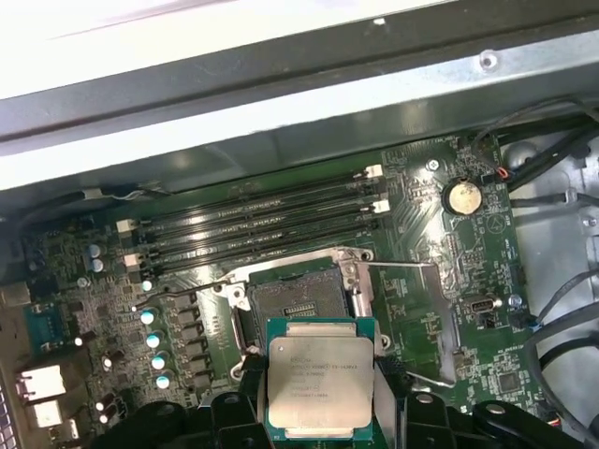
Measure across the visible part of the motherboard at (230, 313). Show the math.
Actual span ≈ 30.5 cm
Edges: (31, 342), (521, 271)
Span in pixels = √((521 - 31)² + (342 - 271)²) = 495 px
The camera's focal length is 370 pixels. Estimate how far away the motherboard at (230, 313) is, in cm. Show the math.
Depth = focal length · actual span / span in pixels = 370 · 30.5 / 495 = 22.8 cm
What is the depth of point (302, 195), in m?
0.229
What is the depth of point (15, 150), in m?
0.081
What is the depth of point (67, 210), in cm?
20.5
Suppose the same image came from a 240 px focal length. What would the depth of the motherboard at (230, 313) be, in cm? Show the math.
Depth = focal length · actual span / span in pixels = 240 · 30.5 / 495 = 14.8 cm
